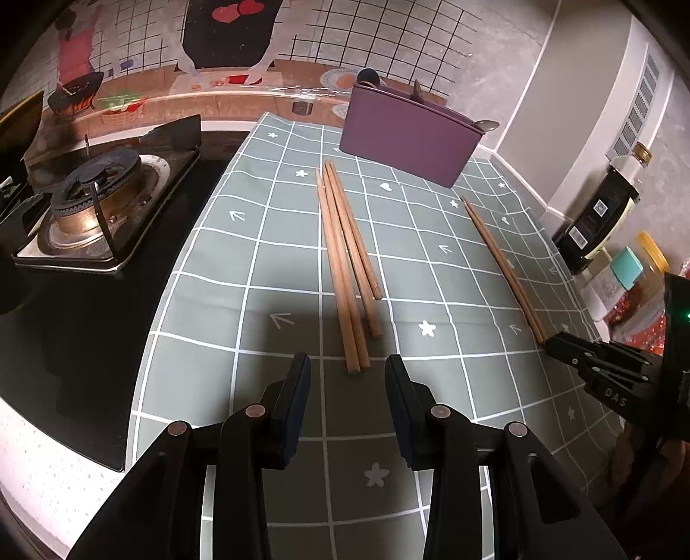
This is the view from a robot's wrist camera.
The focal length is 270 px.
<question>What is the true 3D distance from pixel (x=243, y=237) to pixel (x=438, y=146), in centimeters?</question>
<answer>It comes to 27.8 cm.</answer>
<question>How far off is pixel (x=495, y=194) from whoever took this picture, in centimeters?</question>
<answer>Approximately 38.2 cm.</answer>
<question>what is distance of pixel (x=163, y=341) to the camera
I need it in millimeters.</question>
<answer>123 mm, roughly.</answer>
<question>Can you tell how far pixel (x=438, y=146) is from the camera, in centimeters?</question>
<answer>Close to 30.4 cm.</answer>
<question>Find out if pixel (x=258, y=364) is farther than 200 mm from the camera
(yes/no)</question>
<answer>No.</answer>
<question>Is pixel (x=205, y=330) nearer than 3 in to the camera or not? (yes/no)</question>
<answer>No.</answer>
